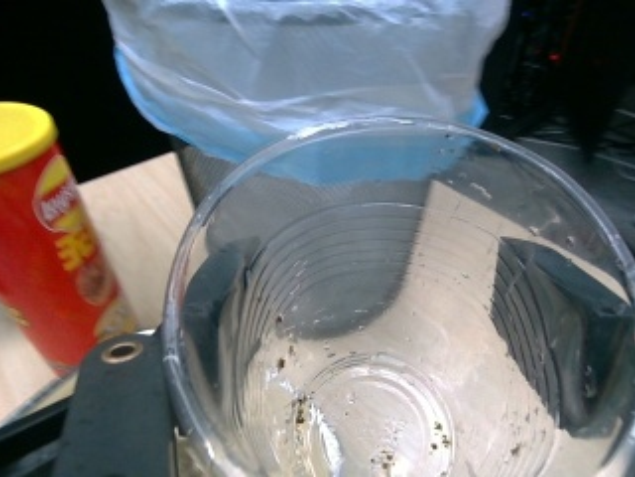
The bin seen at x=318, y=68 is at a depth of 195 millimeters.
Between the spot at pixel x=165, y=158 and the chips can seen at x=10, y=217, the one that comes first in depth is the chips can seen at x=10, y=217.
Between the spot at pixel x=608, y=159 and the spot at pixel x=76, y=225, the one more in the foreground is the spot at pixel x=76, y=225.
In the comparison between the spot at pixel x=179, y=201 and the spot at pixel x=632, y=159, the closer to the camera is the spot at pixel x=179, y=201.
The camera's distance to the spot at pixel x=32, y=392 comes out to 343 millimeters.
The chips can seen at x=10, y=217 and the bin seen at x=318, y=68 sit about 172 millimeters from each other.
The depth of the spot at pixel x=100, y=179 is 566 millimeters.
